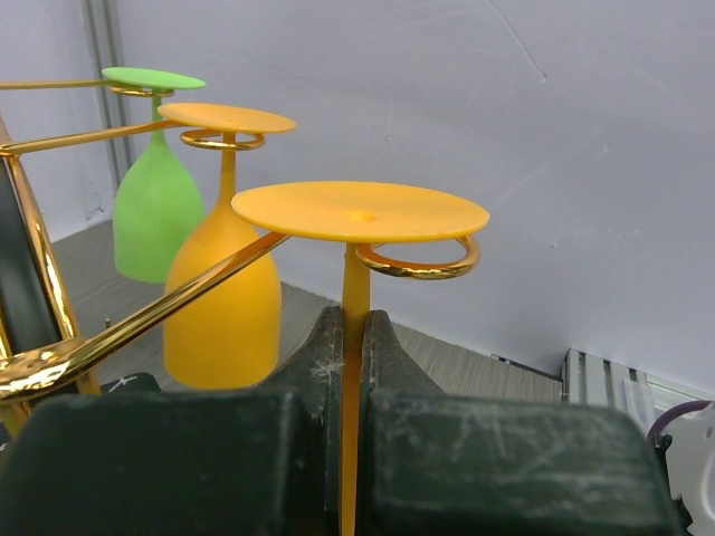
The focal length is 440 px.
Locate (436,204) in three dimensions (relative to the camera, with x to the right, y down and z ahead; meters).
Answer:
(0.024, -0.020, 0.135)

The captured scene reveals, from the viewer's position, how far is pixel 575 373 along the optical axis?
519mm

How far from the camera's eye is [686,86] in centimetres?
39.9

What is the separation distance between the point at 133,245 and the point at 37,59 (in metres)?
0.386

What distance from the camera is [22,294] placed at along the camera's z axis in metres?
0.109

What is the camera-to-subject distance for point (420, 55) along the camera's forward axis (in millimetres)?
476

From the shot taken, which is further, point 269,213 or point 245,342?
point 245,342

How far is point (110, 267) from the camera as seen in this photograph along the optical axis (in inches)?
23.28

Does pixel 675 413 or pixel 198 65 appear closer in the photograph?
pixel 675 413

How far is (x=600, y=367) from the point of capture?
0.529 meters

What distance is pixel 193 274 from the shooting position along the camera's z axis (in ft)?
0.869

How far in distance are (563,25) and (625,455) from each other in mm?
491

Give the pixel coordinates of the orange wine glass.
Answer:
(360,211)

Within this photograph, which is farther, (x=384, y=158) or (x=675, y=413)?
(x=384, y=158)

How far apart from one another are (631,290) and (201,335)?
468 mm

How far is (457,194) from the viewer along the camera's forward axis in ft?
1.726

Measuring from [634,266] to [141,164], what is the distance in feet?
1.674

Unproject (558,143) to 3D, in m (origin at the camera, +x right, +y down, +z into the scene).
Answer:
(0.212, -0.134, 0.460)
